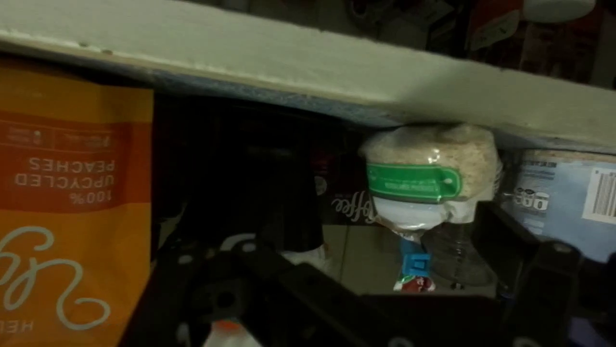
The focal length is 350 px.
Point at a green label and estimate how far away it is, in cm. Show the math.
Pixel: (414, 183)
Edge pixels: (413, 202), (414, 165)
Size in pixels = sqrt((414 - 413)^2 + (202 - 165)^2) = 37 px
Real size: about 2.0 cm
Distance = focal length * real size / size in pixels = 350 * 2.0 / 37 = 18.9 cm
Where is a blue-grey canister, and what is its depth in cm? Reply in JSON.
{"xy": [567, 197], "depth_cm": 22.6}
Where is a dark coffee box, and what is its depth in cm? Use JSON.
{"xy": [347, 207], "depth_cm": 31.3}
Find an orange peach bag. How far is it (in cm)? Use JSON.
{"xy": [71, 207], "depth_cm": 16.5}
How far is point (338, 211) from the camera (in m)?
0.312
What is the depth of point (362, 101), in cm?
14.1
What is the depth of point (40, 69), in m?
0.147
